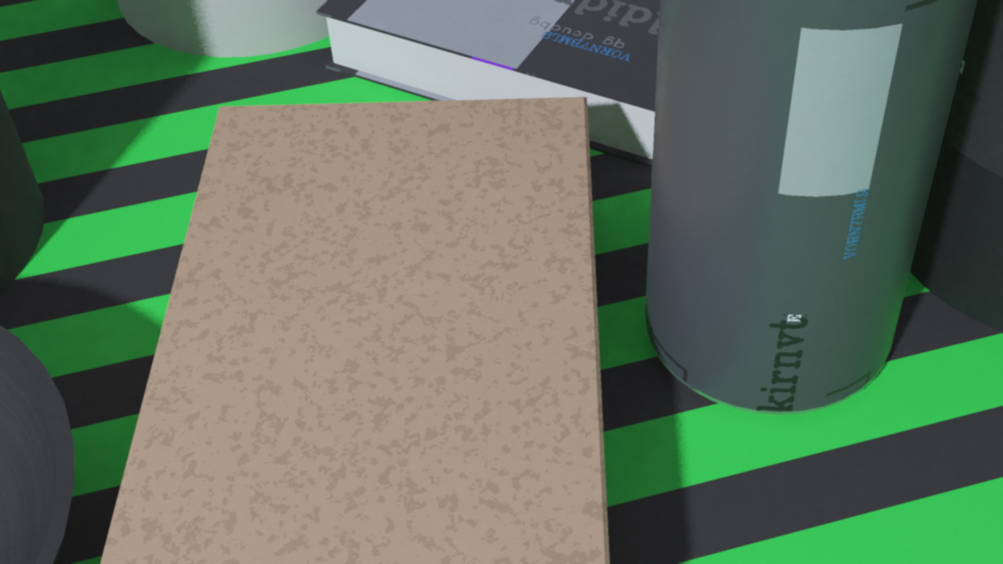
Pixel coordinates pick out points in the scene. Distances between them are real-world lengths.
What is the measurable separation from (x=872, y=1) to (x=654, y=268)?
0.084 m

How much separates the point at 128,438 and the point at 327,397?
6.1cm

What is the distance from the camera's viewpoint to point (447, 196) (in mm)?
282

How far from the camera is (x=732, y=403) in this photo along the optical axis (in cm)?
27.3

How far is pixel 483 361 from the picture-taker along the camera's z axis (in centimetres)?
24.9

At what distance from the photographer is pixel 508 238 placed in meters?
0.272

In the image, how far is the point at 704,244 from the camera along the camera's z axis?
9.75 inches

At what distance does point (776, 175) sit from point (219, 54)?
0.652 feet

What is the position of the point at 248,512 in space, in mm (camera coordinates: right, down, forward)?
(-43, 39, 228)

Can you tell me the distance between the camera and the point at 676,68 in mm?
230

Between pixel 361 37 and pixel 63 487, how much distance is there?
16.5 cm

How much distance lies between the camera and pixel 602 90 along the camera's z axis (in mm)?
326

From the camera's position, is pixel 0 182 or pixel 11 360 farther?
pixel 0 182

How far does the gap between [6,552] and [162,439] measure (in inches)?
1.60

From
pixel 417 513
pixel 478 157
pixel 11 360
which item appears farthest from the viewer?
pixel 478 157

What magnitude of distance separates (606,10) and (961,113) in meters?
0.111

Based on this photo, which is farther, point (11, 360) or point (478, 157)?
point (478, 157)

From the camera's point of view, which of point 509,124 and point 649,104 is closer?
point 509,124

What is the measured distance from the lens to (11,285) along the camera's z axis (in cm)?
31.5

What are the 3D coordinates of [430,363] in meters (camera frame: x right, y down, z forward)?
(-0.013, 0.015, 0.249)

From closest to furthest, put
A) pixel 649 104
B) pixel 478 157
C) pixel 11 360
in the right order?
pixel 11 360 → pixel 478 157 → pixel 649 104

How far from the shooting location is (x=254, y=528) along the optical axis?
22.5 centimetres

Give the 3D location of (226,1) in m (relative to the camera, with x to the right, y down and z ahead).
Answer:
(-0.075, -0.076, 0.361)
